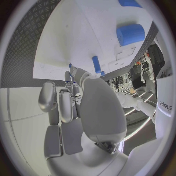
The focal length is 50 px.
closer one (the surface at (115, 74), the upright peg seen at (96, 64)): The upright peg seen at (96, 64).
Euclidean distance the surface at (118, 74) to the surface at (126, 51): 47.0 cm.
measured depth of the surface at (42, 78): 15.6 cm.
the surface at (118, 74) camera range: 50.3 cm.
